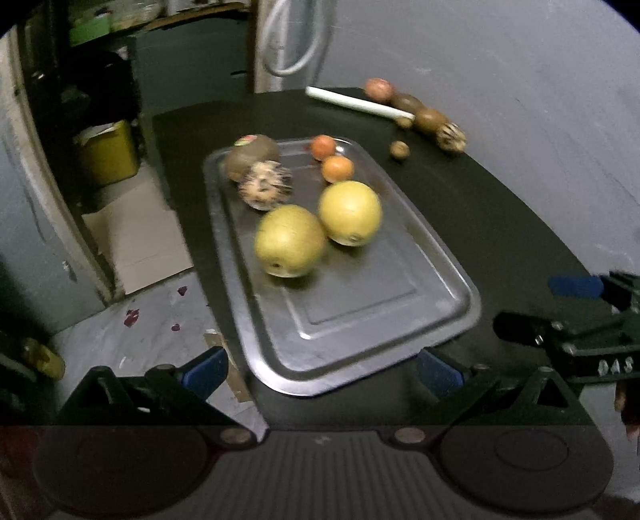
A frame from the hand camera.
[request] Which is closer to where the photo was taken from, the metal tray @ [359, 312] or point [423, 142]?
[reply] metal tray @ [359, 312]
[request] How far off is the spiky pale fruit @ [264, 186] from whoever took this picture in mm? Digits only.
[reply] 263
[request] Distance of the sticker @ [246, 141] from camera < 100 mm? Write 1 for yes and 0 for no.
[reply] 0
[request] For this image, determine the depth of point [167, 249]. [mm] Digits only.
[reply] 1155
